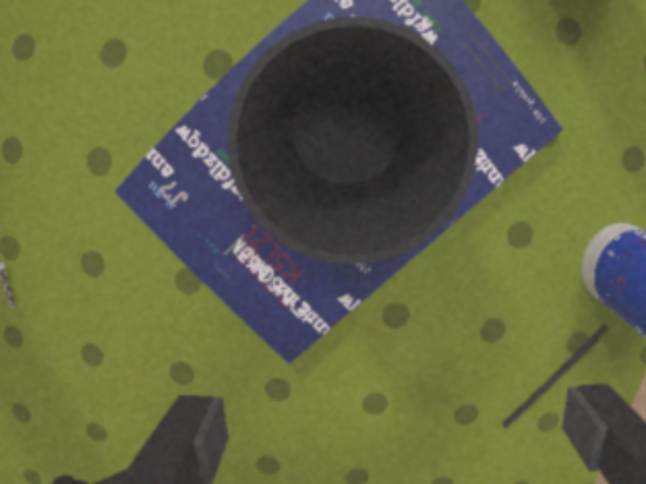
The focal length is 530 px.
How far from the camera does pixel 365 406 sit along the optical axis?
0.935ft

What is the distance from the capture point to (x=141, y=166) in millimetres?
241

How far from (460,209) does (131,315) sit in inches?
7.02

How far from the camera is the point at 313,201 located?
20.6cm

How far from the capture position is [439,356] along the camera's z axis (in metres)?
0.277

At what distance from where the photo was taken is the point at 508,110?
232mm

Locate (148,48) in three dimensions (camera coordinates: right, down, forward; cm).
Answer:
(-8.5, -9.4, 23.8)

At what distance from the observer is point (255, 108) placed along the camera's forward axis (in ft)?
0.561

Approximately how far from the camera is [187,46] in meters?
0.238

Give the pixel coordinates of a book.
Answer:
[212,207]

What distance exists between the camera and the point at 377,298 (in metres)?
0.269

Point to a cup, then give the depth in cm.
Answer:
(353, 139), 23.3 cm

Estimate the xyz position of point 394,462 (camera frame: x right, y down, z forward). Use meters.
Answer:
(0.041, 0.130, 0.295)

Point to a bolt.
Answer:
(5, 282)
